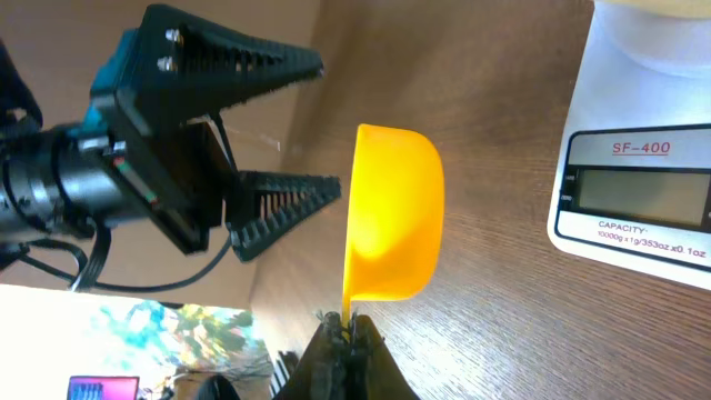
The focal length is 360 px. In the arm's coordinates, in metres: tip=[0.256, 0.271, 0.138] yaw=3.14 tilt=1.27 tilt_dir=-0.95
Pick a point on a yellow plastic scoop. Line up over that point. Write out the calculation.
Yellow plastic scoop: at (396, 209)
Going straight down, the gripper lands at: (651, 352)
Error right in the image ≈ 0.011 m (as if seen from straight overhead; perspective puts the point's pixel left of the landing spot)
Error up in the image ≈ 0.033 m
Image right, in the arm's axes = (cos(yaw), sin(yaw)) = (cos(3.14), sin(3.14)) = (-1.000, 0.002)
Image up, in the arm's axes = (-sin(yaw), cos(yaw)) = (-0.002, -1.000)
Move = error right × image right + error up × image up = 0.011 × (-1.000, 0.002) + 0.033 × (-0.002, -1.000) = (-0.011, -0.033) m
New position = tip + move = (0.256, 0.271) + (-0.011, -0.033) = (0.245, 0.238) m
Length of the move = √((-0.011)² + (-0.033)²) = 0.035 m
Lined up to begin with (within 0.02 m)? 0.035 ≥ 0.02, so no
